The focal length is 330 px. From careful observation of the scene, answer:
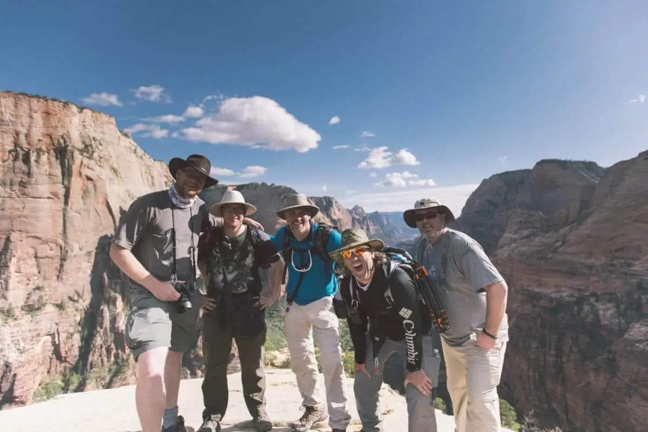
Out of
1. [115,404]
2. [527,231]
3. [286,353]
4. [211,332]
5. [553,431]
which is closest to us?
[211,332]

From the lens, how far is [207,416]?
13.0 feet

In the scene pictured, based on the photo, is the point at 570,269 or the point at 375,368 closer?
the point at 375,368

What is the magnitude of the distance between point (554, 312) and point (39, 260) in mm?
61096

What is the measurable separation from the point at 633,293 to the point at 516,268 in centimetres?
1325

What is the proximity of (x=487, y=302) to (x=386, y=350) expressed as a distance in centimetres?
114

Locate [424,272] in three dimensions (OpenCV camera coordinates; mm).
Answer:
(1020, 571, 3342)

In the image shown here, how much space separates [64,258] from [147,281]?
48.6 meters

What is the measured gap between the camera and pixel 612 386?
28.7m

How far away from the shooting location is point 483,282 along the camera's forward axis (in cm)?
309

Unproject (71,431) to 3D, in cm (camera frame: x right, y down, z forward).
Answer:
(-328, 280, 429)

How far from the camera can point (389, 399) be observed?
6.07 meters

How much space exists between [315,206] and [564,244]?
47.8 metres

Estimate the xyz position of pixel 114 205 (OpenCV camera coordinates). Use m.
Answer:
(-29.23, -1.47, 46.00)

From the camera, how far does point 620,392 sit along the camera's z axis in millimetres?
27688

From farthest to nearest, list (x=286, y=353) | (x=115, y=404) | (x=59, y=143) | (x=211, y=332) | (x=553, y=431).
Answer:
1. (x=59, y=143)
2. (x=286, y=353)
3. (x=553, y=431)
4. (x=115, y=404)
5. (x=211, y=332)

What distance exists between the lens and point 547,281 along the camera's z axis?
134ft

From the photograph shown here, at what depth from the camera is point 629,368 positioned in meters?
27.5

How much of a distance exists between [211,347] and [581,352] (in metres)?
42.8

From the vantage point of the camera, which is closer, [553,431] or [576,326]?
[553,431]

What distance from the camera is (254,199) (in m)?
66.6

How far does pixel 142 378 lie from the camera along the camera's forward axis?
111 inches

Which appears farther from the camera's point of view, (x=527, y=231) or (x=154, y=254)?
(x=527, y=231)
